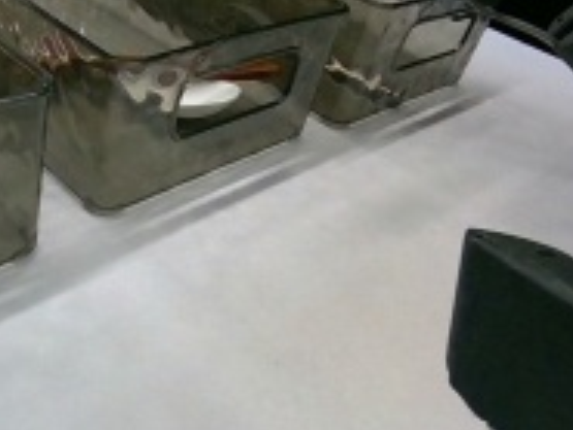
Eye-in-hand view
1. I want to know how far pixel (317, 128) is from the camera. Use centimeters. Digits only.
40.8
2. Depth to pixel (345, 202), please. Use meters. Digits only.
0.353
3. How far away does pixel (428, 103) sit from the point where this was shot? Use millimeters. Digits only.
474
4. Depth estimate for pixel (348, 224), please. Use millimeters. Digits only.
339
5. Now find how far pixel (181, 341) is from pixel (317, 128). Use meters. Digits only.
0.196
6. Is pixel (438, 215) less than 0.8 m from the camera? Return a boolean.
true
